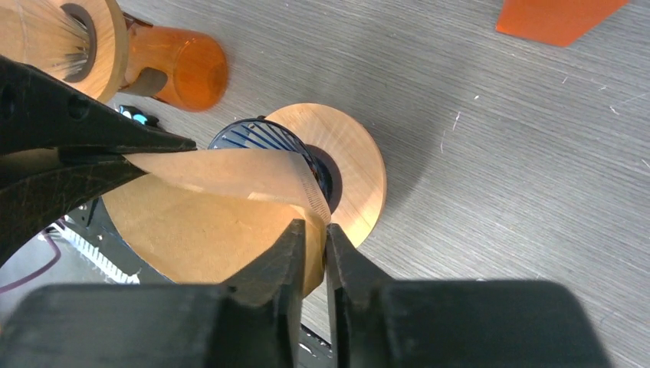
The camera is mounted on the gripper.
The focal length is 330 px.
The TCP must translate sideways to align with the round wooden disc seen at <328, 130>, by 9 millimetres right.
